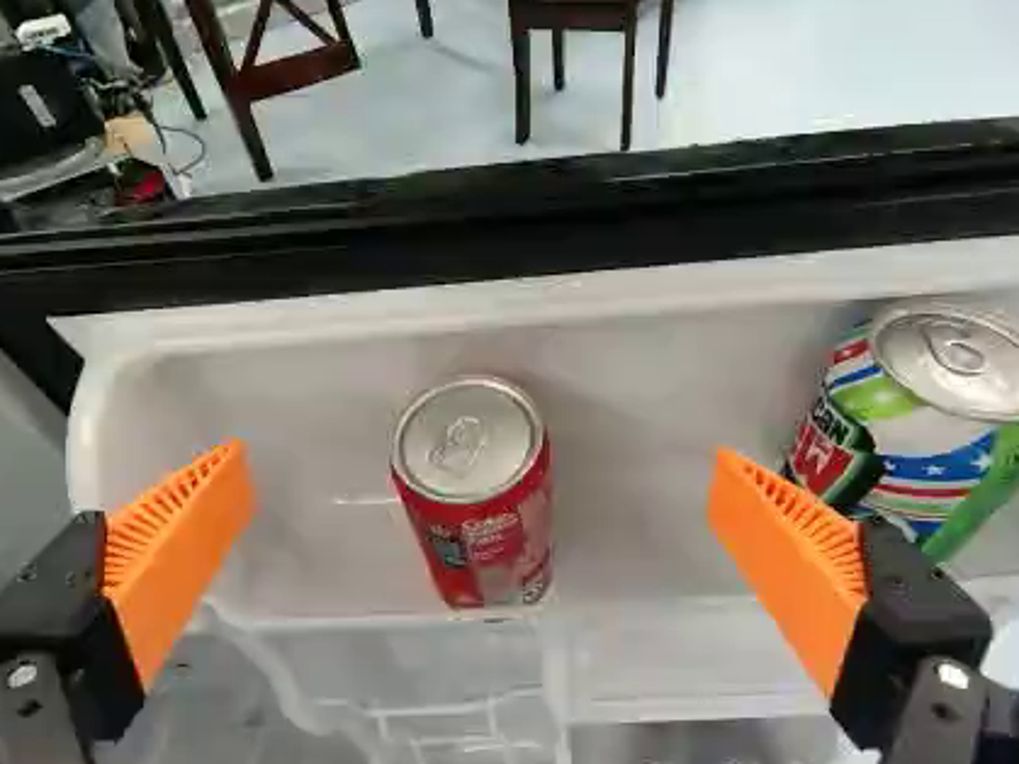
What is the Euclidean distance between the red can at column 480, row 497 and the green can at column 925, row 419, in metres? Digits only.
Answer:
0.137
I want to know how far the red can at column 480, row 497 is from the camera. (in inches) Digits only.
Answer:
7.3
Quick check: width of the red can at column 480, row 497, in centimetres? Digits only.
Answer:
5.3
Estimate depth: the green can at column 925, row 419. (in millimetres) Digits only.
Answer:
174
